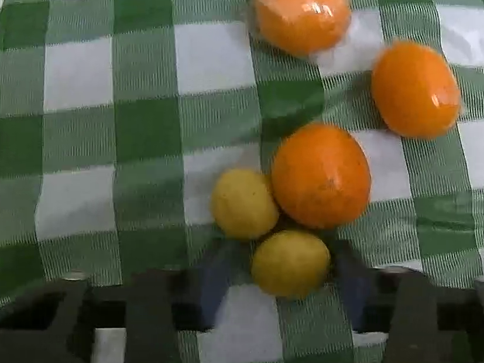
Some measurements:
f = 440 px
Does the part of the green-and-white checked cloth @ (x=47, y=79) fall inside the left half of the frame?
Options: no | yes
yes
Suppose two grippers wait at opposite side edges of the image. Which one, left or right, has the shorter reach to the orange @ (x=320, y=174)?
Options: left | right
right
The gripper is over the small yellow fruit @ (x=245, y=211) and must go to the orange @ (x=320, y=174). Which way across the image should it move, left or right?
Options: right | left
right
